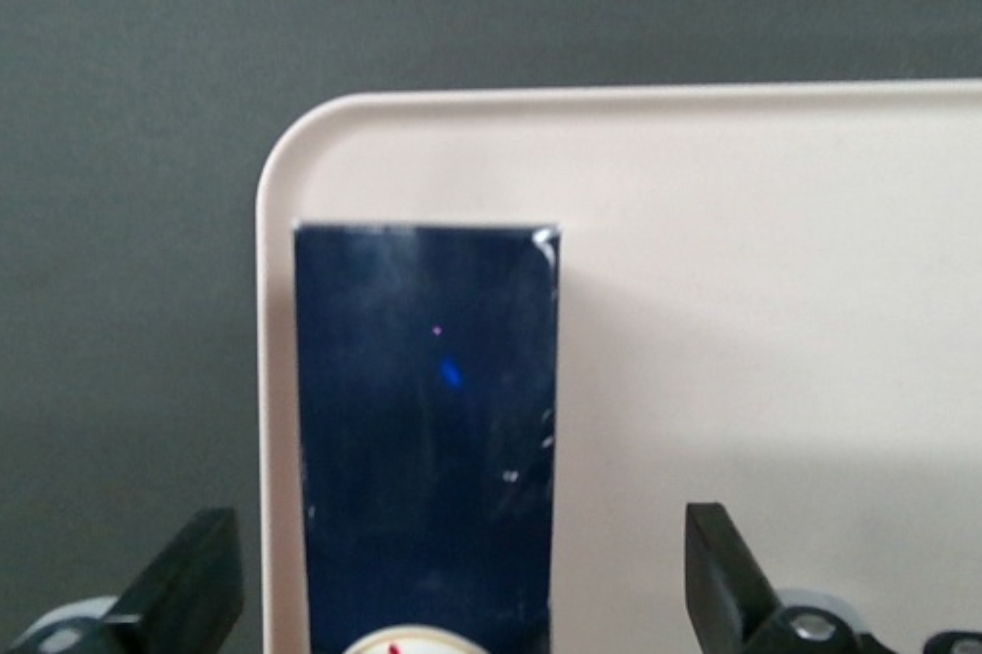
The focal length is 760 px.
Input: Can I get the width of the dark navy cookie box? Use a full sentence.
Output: Edge to edge, the dark navy cookie box spans 5.9 cm.
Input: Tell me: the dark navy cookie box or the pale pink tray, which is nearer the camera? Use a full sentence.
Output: Between the dark navy cookie box and the pale pink tray, the one closer to the camera is the dark navy cookie box.
